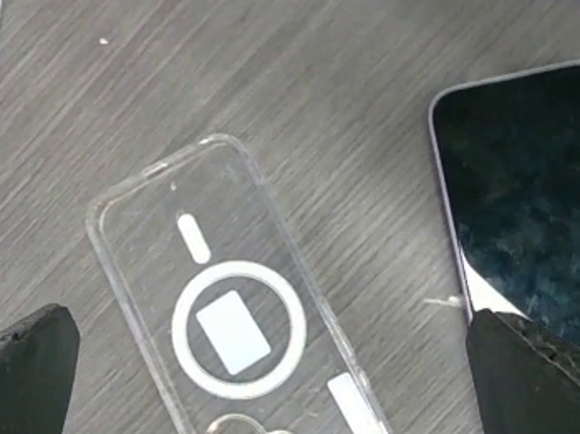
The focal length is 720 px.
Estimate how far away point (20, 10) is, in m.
0.321
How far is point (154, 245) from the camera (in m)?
0.302
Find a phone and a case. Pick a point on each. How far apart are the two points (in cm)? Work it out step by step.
Phone: at (554, 254), depth ≈ 27.1 cm
Case: at (247, 350), depth ≈ 29.1 cm
Offset in the image plane ≈ 12.4 cm
Depth offset = 29.1 - 27.1 = 2.0 cm
Total distance = sqrt(offset in the image plane^2 + depth offset^2) = sqrt(12.4^2 + 2.0^2) = 12.6 cm
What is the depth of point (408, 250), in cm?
28.6
